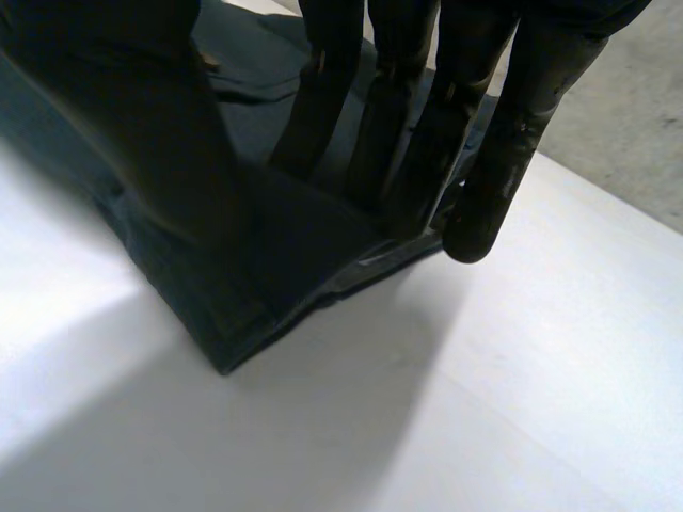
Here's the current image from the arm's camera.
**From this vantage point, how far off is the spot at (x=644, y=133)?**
21.3 in

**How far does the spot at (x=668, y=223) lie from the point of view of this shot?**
22.2 in

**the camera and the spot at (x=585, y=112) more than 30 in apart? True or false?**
false

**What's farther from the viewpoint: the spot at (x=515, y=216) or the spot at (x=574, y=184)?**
the spot at (x=574, y=184)

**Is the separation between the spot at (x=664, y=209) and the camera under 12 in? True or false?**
false

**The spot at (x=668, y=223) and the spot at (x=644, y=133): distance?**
5.0 in

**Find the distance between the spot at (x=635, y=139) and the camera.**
21.5 in

